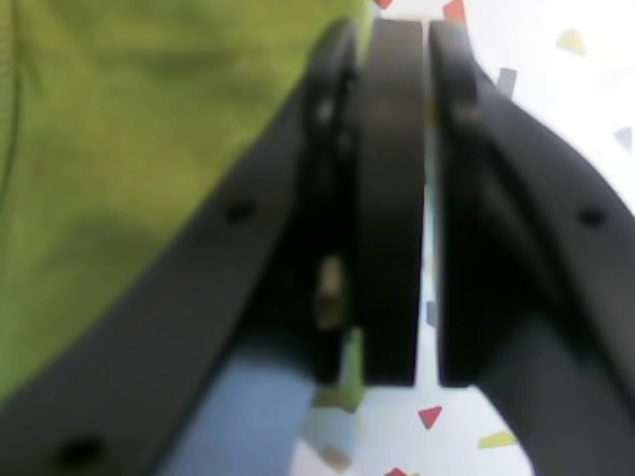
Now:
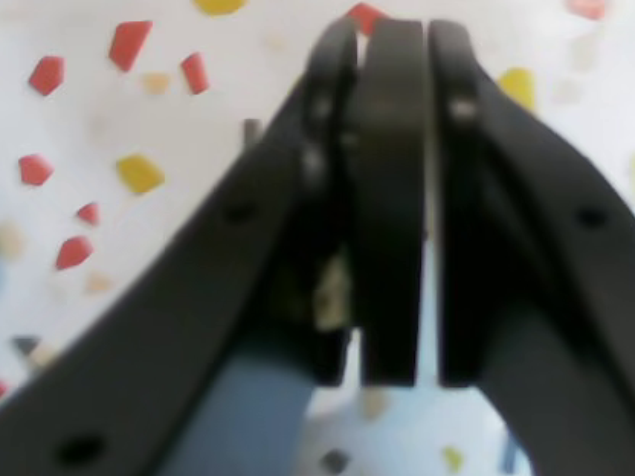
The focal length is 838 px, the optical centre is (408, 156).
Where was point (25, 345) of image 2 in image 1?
hidden
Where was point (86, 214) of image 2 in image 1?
hidden
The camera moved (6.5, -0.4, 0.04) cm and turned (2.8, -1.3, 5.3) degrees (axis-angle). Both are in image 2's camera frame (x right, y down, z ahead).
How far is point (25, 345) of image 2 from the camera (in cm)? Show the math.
Same point in image 1: hidden, so can't triangulate
Depth ~ 22.1 cm
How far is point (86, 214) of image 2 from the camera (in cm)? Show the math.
Same point in image 1: hidden, so can't triangulate
Depth ~ 21.4 cm
